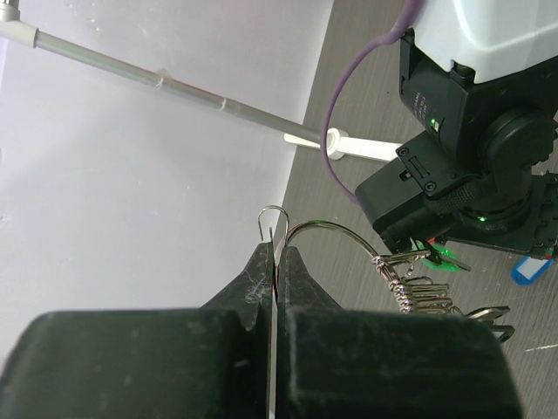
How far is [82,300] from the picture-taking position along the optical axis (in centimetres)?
71.4

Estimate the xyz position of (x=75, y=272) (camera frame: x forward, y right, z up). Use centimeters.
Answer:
(69.7, -42.0, -12.7)

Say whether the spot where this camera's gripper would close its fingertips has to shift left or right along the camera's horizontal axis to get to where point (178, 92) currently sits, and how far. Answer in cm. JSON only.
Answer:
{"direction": "left", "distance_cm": 15.1}

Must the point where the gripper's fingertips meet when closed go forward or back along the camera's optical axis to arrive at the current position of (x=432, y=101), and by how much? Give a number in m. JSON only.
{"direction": "forward", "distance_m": 0.040}

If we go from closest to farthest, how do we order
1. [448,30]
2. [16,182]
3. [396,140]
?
1. [448,30]
2. [396,140]
3. [16,182]

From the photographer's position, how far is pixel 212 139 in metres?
0.77

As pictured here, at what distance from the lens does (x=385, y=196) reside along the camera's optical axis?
242mm

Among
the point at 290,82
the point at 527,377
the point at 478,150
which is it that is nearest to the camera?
the point at 478,150

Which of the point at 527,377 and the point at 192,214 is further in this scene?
the point at 192,214

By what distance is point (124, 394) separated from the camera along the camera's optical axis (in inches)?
1.19

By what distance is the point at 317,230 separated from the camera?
0.72 metres

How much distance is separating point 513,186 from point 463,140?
0.06 metres

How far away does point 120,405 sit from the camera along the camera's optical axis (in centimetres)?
3.0

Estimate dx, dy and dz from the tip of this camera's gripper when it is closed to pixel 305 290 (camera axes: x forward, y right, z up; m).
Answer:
(-0.058, 0.009, -0.004)

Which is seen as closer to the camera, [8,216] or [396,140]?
[396,140]

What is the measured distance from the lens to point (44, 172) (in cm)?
63.6

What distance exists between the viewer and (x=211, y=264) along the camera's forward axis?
833mm

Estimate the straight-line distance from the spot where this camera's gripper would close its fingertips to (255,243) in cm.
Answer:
73.3

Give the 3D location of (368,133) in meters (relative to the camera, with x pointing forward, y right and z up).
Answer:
(0.627, 0.163, 0.142)

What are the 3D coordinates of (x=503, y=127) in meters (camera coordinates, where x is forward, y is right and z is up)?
(0.170, 0.113, 0.042)

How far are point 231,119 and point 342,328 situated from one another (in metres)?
0.78

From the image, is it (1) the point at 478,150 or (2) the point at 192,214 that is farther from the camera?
(2) the point at 192,214

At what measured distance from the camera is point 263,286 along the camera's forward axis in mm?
94

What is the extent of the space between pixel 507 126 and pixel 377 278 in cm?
42.4

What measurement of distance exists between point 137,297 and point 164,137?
0.36 m

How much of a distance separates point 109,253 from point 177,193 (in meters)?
0.19

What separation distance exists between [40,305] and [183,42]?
1.989 feet
